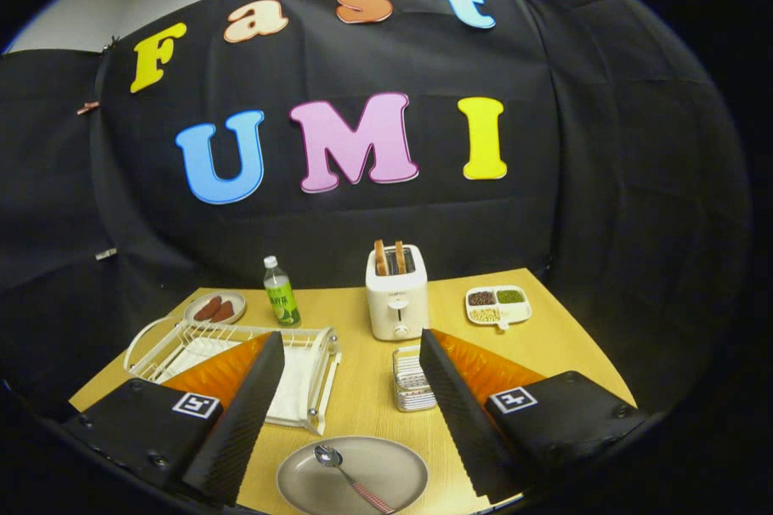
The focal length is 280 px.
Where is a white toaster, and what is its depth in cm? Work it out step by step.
Pixel: (397, 291)
Edges: (367, 296), (427, 289)
Size in the image = sqrt((427 - 367)**2 + (296 - 289)**2) = 60 px
Real size ~ 11.3 cm
Depth = focal length * real size / size in the image = 280 * 11.3 / 60 = 52.7 cm
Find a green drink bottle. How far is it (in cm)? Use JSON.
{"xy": [275, 280], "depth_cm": 59.3}
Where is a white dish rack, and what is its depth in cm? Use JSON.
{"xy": [196, 340], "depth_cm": 56.2}
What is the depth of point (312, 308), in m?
0.718
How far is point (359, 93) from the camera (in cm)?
73.1
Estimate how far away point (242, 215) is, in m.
0.835
